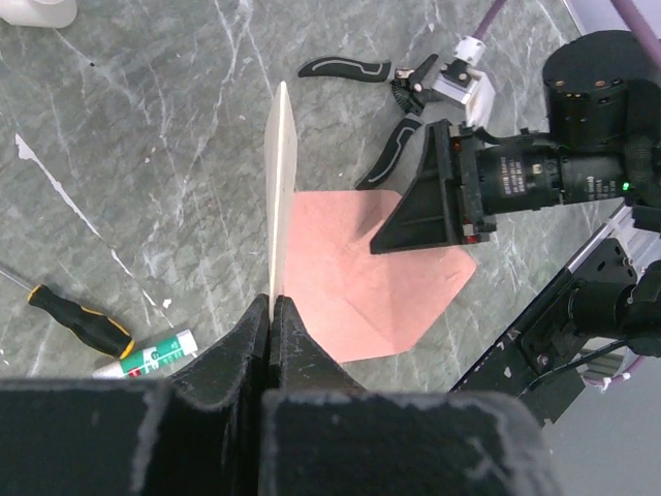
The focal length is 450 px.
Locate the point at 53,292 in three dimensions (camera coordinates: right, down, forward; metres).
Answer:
(-0.213, 0.035, 0.325)

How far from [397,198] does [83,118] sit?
0.299 metres

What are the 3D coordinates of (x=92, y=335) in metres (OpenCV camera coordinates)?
(-0.180, 0.066, 0.322)

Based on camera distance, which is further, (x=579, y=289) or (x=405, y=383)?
(x=579, y=289)

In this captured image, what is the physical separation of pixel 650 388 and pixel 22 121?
0.764 meters

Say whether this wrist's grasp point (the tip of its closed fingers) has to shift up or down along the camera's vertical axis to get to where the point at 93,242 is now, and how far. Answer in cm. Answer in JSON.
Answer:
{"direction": "up", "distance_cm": 2.3}

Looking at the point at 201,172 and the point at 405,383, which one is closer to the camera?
the point at 201,172

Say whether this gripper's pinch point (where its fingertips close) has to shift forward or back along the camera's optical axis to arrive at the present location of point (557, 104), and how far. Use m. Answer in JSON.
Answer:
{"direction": "forward", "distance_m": 0.150}

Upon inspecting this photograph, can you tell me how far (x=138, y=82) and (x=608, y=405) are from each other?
2.101ft

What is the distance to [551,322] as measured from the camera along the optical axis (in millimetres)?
530

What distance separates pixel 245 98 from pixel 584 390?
1.685ft

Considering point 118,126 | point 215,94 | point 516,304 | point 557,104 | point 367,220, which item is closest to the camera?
point 557,104

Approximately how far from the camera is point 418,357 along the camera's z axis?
1.533ft

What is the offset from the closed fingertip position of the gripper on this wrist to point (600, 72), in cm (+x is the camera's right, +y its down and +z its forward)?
(18.1, -12.4, 13.3)

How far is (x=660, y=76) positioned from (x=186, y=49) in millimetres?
345

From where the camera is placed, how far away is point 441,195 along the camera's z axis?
0.366 metres

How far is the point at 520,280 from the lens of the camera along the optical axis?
1.731 ft

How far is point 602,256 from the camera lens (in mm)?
572

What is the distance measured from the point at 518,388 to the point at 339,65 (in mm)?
400

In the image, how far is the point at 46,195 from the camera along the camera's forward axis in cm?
33.4

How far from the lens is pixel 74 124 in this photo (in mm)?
345

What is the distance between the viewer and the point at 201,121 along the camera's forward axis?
0.388m

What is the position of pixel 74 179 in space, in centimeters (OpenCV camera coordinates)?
(-20.7, -5.6, 34.3)

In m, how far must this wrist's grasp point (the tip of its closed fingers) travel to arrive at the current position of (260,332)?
0.042

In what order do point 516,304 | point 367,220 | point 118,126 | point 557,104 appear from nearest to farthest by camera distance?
point 557,104, point 118,126, point 367,220, point 516,304

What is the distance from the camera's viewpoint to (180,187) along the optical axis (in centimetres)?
37.7

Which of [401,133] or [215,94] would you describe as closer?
[215,94]
